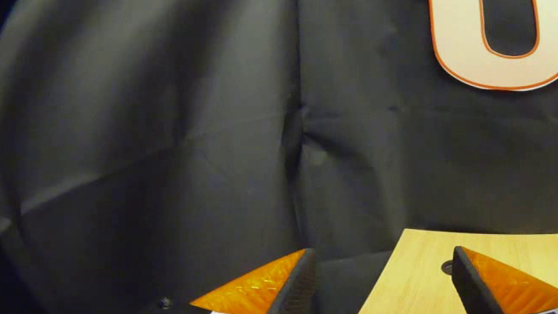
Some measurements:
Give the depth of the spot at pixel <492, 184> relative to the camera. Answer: 43.9 centimeters
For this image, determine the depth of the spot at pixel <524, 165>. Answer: 37.7 centimeters
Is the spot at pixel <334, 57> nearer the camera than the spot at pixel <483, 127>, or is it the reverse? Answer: The spot at pixel <483, 127>
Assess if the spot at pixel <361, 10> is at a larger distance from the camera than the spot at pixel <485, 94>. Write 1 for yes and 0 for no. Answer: 1
